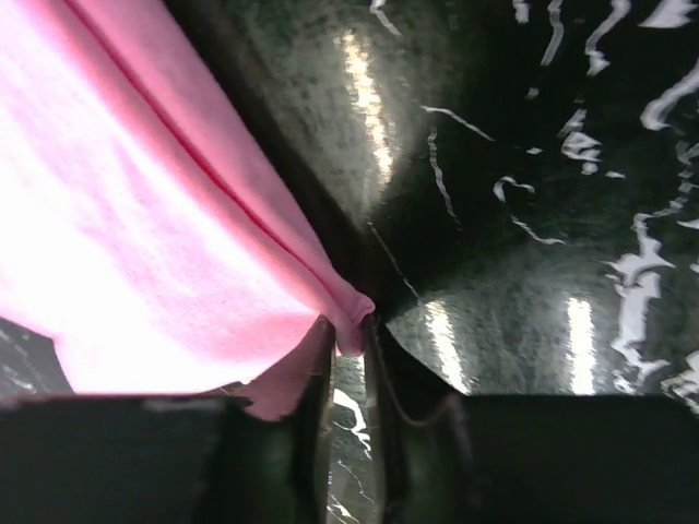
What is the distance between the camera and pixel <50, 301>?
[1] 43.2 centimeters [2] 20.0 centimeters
[2] 20.0 centimeters

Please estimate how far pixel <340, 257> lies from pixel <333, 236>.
0.8 centimeters

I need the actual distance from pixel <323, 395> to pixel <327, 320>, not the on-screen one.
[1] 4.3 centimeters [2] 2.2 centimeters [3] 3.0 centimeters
[1] 4.3 centimeters

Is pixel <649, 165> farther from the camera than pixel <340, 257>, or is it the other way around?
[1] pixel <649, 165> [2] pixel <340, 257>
[2] pixel <340, 257>

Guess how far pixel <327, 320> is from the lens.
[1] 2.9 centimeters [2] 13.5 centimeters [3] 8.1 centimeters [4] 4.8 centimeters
[2] 13.5 centimeters

